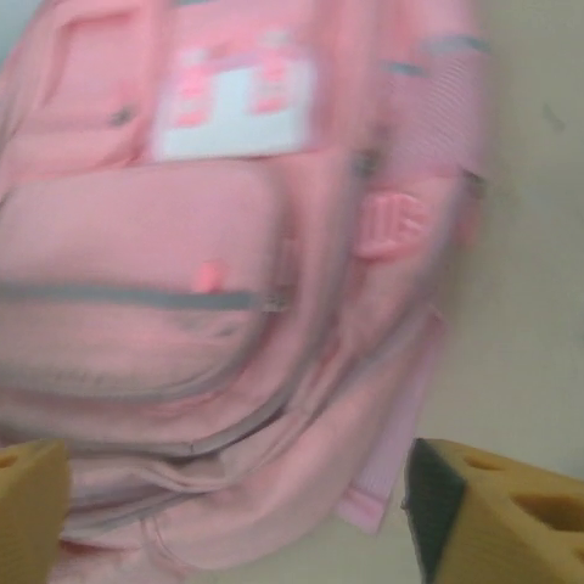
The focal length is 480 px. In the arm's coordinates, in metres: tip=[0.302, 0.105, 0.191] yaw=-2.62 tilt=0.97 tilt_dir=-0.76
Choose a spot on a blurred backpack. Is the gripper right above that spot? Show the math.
Blurred backpack: at (203, 292)
Spot straight below the gripper: (384, 501)
Offset right in the picture ≈ -0.068 m
Offset up in the picture ≈ 0.099 m
Picture right, in the arm's axes = (cos(yaw), sin(yaw)) = (cos(-2.62), sin(-2.62)) = (-0.867, -0.498)
Picture up, in the arm's axes = (-sin(yaw), cos(yaw)) = (0.498, -0.867)
Move = offset right × picture right + offset up × picture up = -0.068 × (-0.867, -0.498) + 0.099 × (0.498, -0.867) = (0.108, -0.052) m
New position = tip + move = (0.302, 0.105) + (0.108, -0.052) = (0.410, 0.053) m
Length of the move = √(0.108² + (-0.052)²) = 0.120 m
Lined up (within 0.02 m)? 0.120 ≥ 0.02, so no
